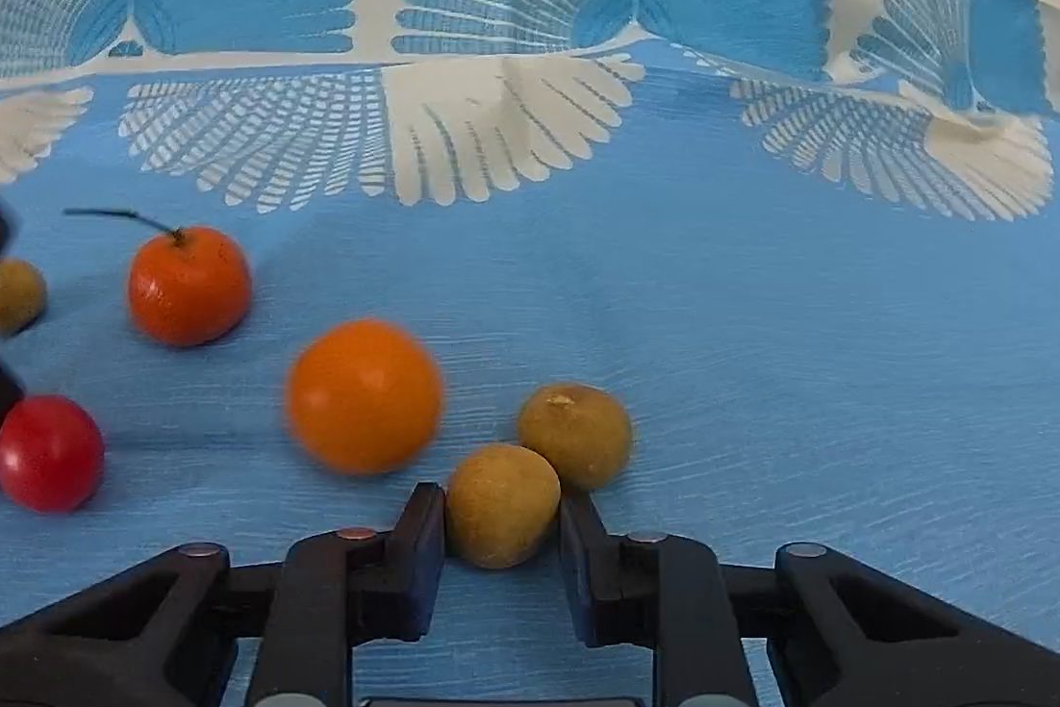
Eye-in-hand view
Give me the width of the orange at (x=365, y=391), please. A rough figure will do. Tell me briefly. 35 mm, roughly.
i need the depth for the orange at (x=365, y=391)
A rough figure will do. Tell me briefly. 152 mm from the camera.
